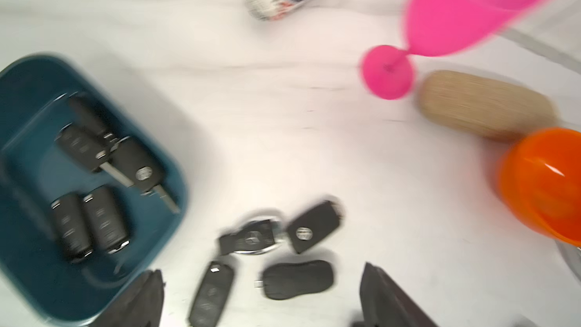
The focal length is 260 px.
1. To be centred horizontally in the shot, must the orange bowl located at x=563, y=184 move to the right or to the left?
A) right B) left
B) left
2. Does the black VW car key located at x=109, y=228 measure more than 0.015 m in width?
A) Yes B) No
A) Yes
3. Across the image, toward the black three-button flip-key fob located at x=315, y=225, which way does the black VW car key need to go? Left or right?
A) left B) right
B) right
